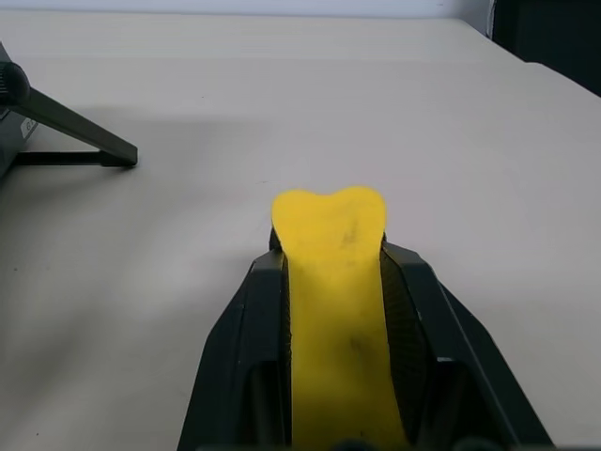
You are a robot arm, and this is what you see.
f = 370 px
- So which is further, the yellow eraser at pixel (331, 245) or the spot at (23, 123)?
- I think the spot at (23, 123).
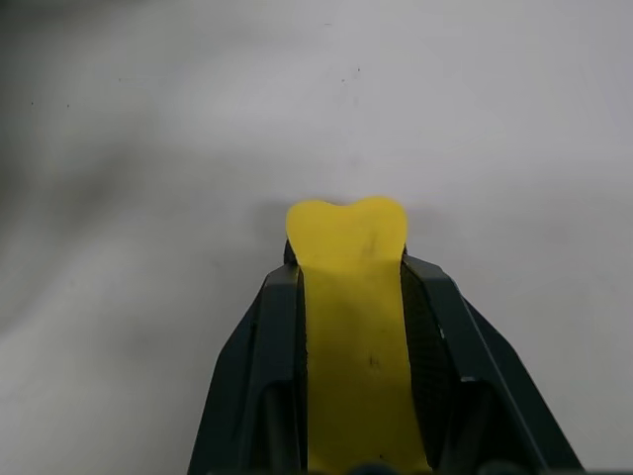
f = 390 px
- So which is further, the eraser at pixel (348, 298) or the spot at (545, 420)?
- I think the eraser at pixel (348, 298).
